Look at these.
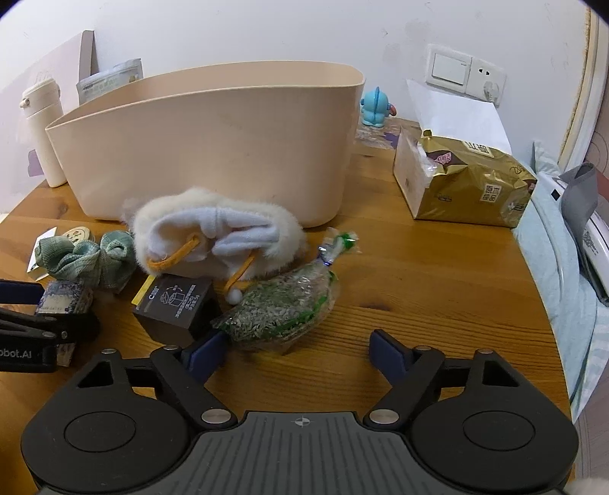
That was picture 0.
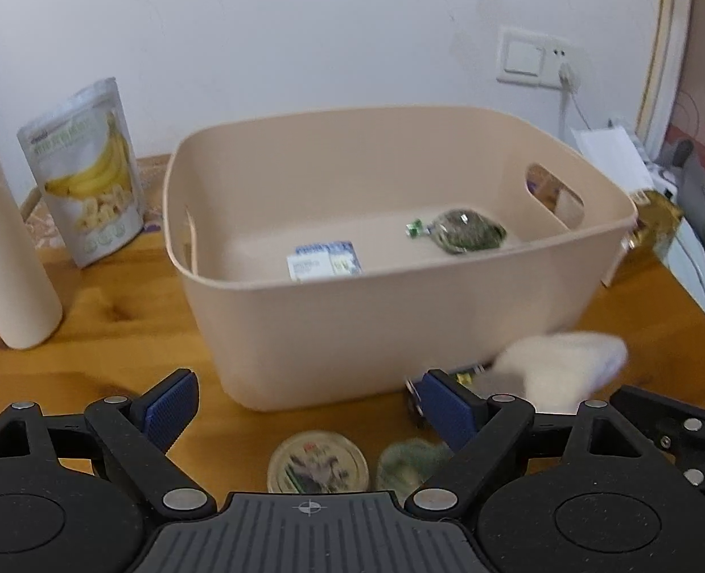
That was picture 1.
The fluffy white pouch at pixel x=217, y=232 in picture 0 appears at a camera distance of 150mm.
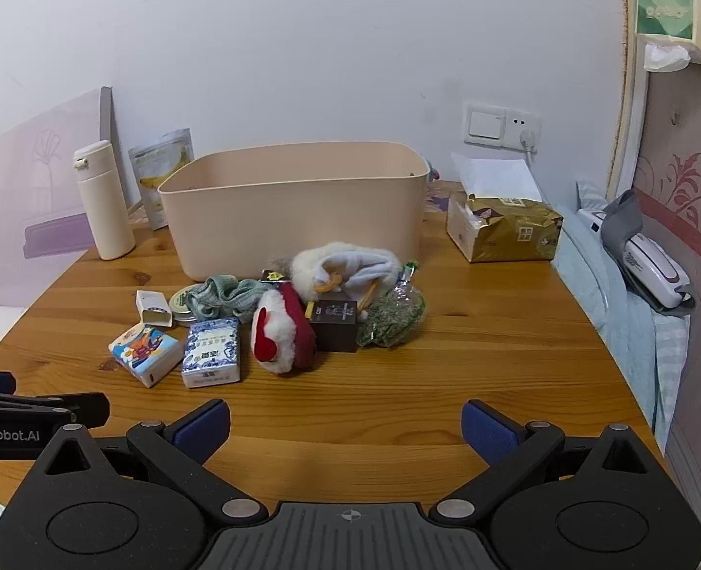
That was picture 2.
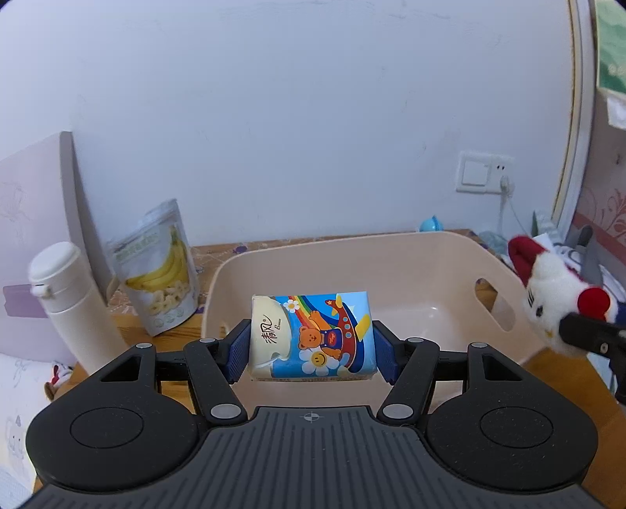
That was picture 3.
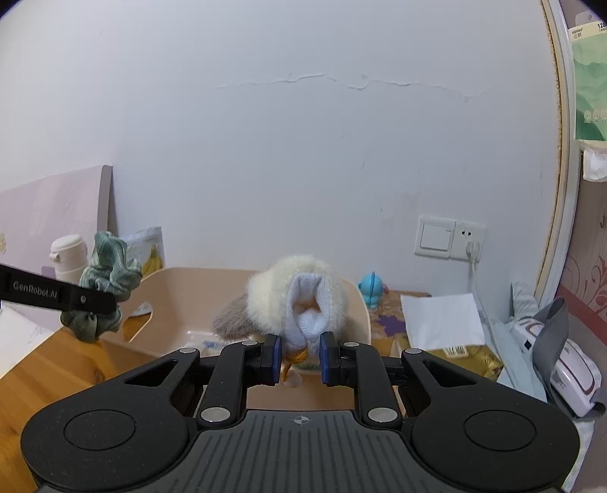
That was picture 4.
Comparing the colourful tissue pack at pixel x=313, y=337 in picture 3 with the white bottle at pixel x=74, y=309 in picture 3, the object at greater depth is the white bottle.
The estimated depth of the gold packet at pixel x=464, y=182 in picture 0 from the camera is 212mm.
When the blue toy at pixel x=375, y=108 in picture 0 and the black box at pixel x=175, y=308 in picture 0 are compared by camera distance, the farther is the blue toy.
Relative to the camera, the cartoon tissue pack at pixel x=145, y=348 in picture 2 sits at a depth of 276mm.
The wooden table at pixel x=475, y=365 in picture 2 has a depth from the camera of 288mm.
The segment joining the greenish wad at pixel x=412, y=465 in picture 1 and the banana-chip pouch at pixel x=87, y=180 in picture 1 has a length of 346mm.
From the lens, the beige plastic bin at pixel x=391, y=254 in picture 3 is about 337mm away.
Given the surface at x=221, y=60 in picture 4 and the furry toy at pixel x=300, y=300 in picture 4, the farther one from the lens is the surface at x=221, y=60 in picture 4.
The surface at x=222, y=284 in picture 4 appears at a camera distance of 412mm.
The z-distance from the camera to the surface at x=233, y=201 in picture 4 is 614mm.
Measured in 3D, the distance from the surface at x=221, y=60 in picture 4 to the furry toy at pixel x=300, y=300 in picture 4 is 628mm.
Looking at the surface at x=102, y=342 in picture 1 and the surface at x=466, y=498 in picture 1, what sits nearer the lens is the surface at x=466, y=498 in picture 1.
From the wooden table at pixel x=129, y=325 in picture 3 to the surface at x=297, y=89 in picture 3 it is 459mm.
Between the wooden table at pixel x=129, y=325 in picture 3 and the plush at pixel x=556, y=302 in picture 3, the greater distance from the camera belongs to the wooden table.
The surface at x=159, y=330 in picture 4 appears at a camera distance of 385mm.
